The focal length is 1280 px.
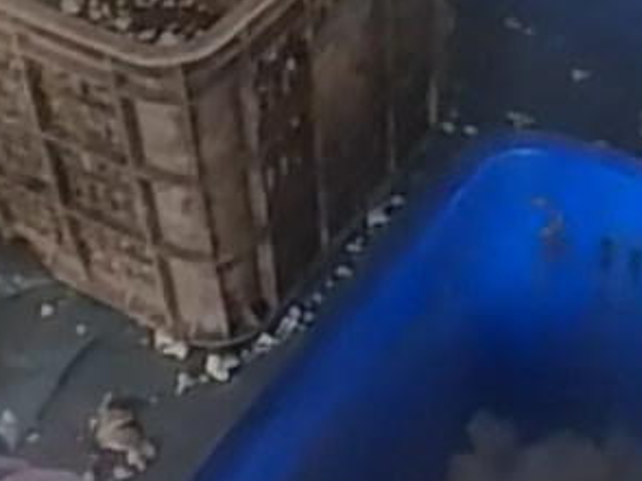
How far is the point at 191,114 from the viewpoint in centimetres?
77.4

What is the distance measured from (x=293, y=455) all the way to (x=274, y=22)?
324mm

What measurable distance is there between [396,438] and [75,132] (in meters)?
0.307

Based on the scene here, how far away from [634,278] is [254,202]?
29.6 cm

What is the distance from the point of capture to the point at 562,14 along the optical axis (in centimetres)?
110.2

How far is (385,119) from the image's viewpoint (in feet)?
3.213

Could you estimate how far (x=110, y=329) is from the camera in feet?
3.115

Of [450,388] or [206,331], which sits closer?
[450,388]

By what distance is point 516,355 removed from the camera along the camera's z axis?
2.342 ft

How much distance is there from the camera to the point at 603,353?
689 mm

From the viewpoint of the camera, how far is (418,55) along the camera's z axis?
1.000 meters

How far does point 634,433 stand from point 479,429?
89 mm

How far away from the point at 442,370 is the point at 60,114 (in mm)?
309

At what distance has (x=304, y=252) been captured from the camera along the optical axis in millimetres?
954

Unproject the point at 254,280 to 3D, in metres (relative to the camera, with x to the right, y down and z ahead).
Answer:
(-0.047, 0.028, 0.916)

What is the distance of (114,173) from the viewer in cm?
84.8

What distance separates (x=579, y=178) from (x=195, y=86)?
9.73 inches

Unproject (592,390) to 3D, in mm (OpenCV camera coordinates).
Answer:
(147, 80, 703)

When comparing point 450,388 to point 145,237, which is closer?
point 450,388

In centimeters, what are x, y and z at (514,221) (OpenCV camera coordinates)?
(10.0, -1.0, 66.2)
